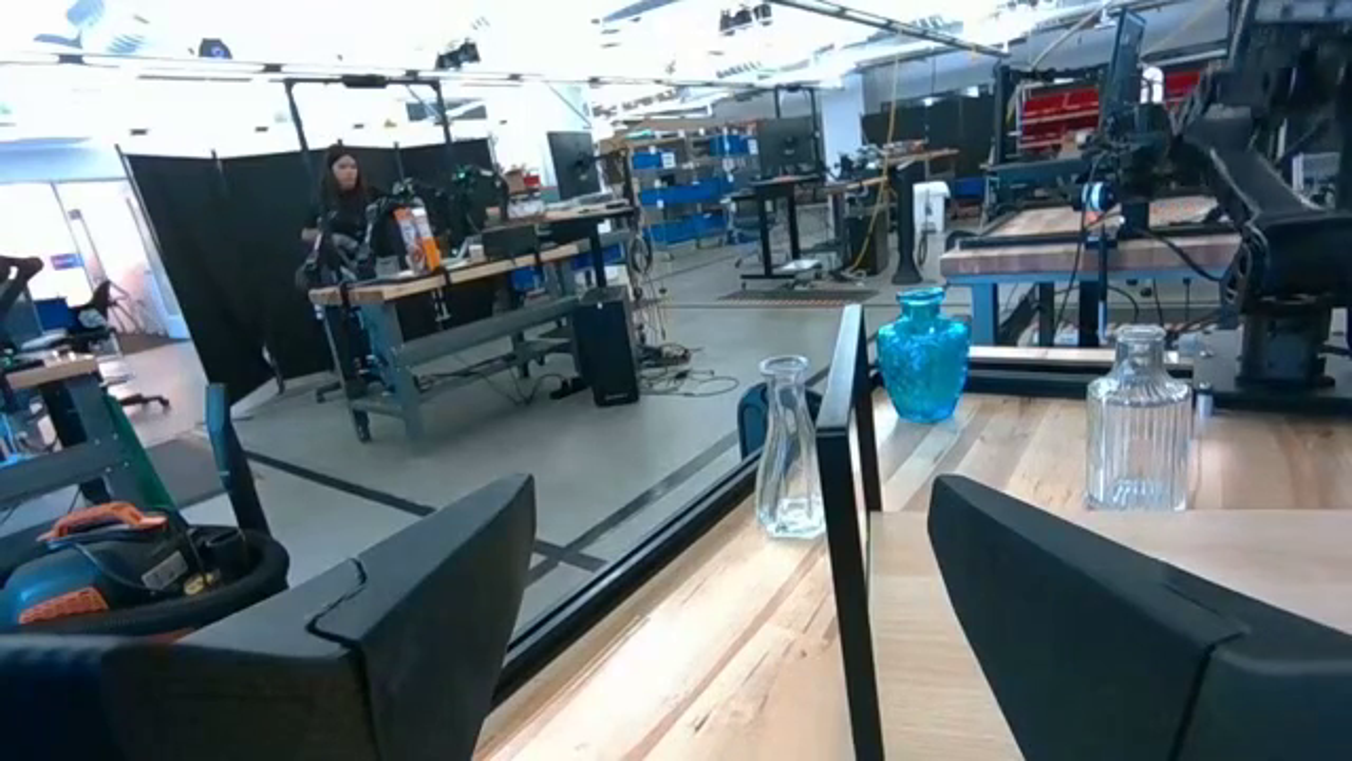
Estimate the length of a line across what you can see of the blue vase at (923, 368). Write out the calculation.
Real span ≈ 13.6 cm
Opposite edges: (923, 288), (923, 423)
Span in pixels = 423 - 288 = 135 px
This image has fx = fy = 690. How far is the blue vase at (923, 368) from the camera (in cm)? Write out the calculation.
Depth = focal length * real span / span in pixels = 690 * 13.6 / 135 = 69.5 cm
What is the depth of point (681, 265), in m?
5.398
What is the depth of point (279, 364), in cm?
347.7
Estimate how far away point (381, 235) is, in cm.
327.3
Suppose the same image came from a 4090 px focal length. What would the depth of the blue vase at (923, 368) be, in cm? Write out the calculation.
Depth = focal length * real span / span in pixels = 4090 * 13.6 / 135 = 412.0 cm
